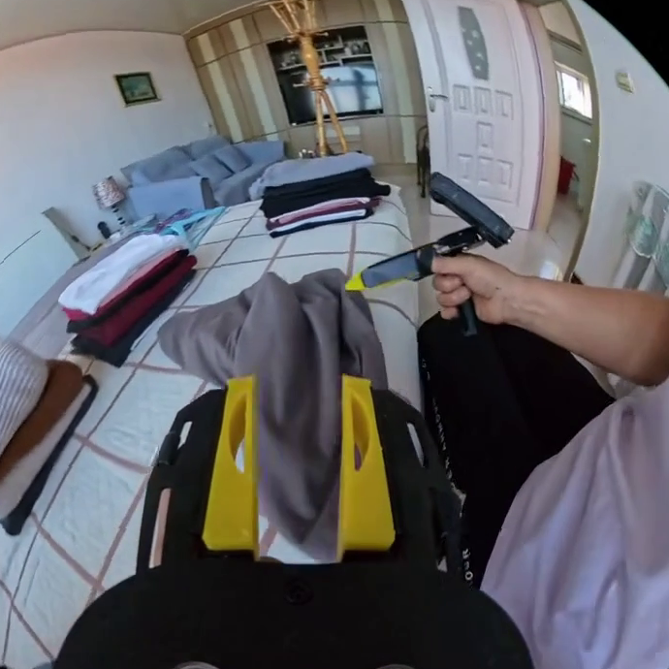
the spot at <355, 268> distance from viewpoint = 66.4cm.
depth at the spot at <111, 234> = 212.2cm.
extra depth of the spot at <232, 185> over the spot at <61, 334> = 185.4cm.
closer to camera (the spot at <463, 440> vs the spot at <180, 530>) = The spot at <180, 530>.
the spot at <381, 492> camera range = 6.9cm.
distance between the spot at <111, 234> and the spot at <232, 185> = 138.4cm.
